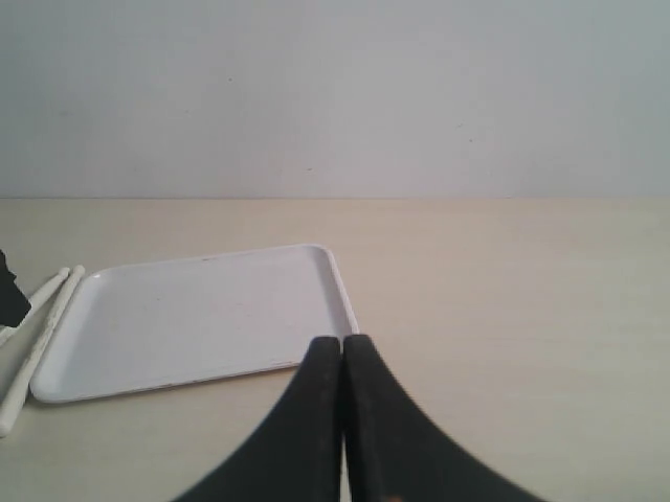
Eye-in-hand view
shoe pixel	not in the image
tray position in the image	(200, 315)
